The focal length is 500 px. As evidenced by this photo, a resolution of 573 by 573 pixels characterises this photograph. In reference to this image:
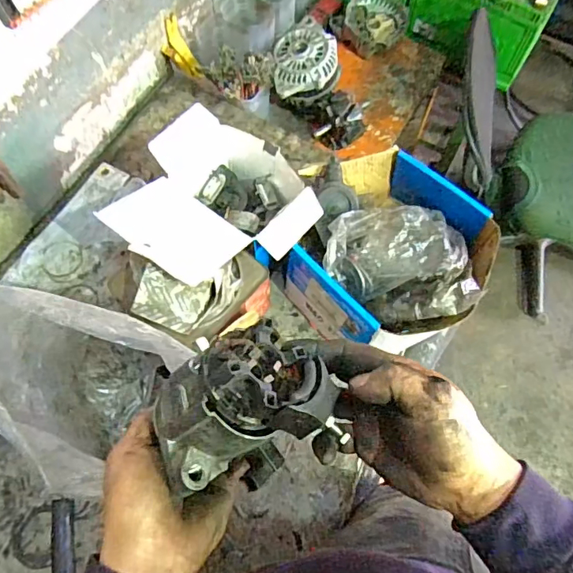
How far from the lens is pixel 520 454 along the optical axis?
1.300m

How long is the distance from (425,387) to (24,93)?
2.562 ft

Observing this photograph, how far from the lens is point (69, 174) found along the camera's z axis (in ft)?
3.131

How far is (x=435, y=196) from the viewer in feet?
2.749

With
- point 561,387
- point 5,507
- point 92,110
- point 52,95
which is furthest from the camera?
point 561,387

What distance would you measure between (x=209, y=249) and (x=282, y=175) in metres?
0.189

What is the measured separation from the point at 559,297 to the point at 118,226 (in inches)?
50.49

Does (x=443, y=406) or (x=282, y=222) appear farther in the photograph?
(x=282, y=222)

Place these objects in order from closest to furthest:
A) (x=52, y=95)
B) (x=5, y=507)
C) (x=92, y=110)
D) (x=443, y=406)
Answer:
1. (x=443, y=406)
2. (x=5, y=507)
3. (x=52, y=95)
4. (x=92, y=110)

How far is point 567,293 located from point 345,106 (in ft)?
3.049

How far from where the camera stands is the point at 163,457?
34.1cm

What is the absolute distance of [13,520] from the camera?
28.24 inches

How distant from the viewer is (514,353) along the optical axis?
1.377 meters

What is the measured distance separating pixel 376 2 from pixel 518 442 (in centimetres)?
114.8

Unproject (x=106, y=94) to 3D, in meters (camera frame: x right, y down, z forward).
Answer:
(-0.335, -0.356, 0.953)

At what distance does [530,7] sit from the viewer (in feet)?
3.542

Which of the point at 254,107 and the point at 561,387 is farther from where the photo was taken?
the point at 561,387

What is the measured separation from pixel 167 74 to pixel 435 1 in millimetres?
649

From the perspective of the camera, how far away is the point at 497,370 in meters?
1.370

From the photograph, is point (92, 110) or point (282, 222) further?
point (92, 110)

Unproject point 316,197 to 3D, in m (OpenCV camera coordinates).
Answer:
(0.045, -0.132, 0.752)

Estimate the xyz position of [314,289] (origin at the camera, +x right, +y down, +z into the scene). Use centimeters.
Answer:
(4.3, 0.5, 75.7)

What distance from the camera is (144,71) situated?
3.331 feet
